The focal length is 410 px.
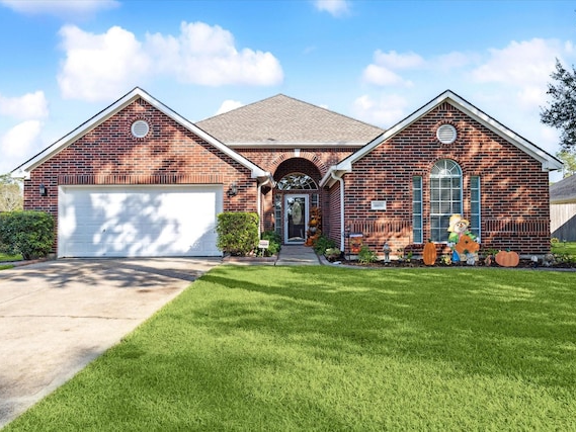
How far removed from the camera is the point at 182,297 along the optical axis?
669 centimetres

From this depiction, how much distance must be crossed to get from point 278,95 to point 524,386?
73.6 feet

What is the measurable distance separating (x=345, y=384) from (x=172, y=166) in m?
11.6

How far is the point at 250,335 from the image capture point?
456 cm

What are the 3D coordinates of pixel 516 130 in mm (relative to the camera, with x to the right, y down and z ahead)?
(6807, -2561, 12148)

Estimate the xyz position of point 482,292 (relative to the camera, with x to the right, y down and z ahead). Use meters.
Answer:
(3.37, 1.34, 7.09)

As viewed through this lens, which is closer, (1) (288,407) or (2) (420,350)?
(1) (288,407)

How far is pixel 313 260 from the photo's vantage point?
12405 mm

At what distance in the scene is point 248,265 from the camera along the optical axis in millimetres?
11087

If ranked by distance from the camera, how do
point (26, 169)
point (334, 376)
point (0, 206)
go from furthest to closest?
1. point (0, 206)
2. point (26, 169)
3. point (334, 376)

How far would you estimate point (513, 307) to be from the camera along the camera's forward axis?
5953 mm

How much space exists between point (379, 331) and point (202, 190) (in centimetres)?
1015

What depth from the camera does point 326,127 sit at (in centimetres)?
1986

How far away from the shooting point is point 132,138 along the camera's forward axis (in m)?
13.6

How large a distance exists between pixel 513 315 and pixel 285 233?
49.5 feet

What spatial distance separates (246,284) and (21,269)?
696 centimetres

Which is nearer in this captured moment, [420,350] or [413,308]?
[420,350]

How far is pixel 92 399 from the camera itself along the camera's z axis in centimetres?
303

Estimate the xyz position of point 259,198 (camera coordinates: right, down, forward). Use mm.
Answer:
(-1016, -618, 14642)

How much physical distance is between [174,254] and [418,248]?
788cm

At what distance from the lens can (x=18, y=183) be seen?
177ft

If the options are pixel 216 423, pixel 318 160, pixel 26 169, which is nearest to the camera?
pixel 216 423

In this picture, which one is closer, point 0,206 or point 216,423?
point 216,423
